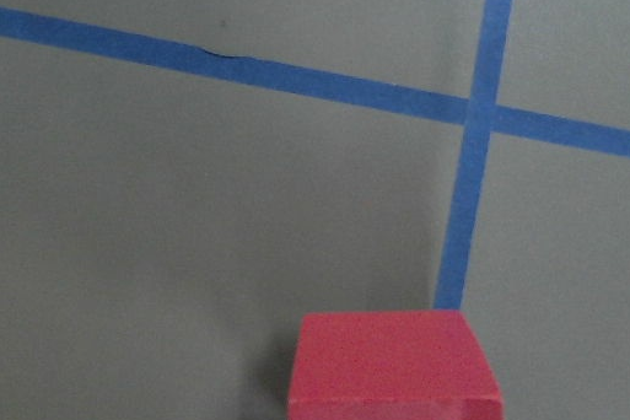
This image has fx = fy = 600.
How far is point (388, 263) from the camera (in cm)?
21.6
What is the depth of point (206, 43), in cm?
21.4
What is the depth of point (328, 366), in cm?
15.9
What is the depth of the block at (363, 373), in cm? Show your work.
Physical size ≈ 5.2 cm
Edge pixels: (292, 373), (493, 373)
Size in the image = 493 - 292 = 201 px
Distance from the camera = focal length * physical size / size in the image = 600 * 5.2 / 201 = 15.5 cm
